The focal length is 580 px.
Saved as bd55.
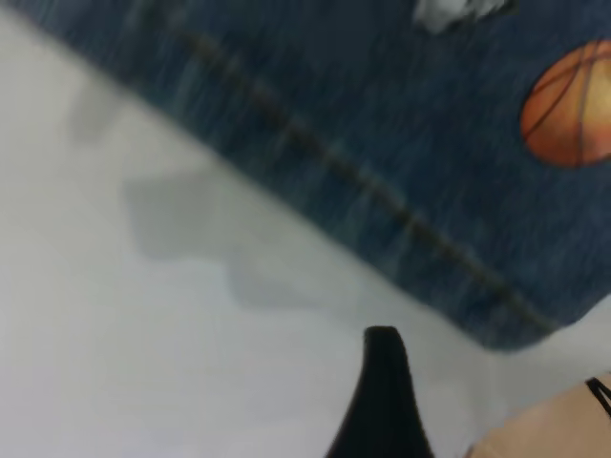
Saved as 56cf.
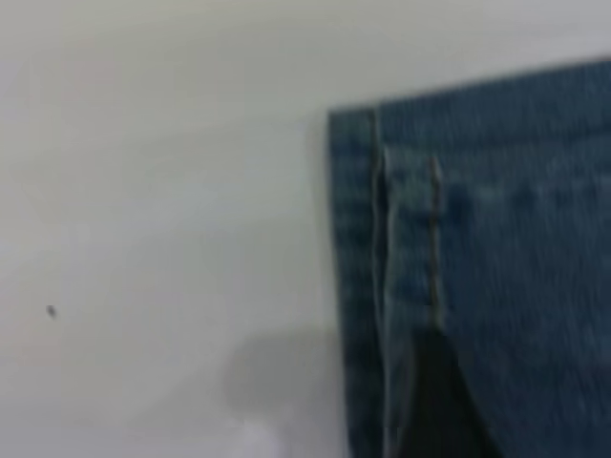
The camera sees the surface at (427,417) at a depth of 91mm.
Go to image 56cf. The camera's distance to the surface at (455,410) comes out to 93mm.
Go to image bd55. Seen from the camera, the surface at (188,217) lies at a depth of 129mm.
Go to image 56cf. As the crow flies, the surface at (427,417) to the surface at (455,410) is 5mm.
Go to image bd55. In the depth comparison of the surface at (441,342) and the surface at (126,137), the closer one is the surface at (126,137).
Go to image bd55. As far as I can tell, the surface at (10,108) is 118mm from the camera.
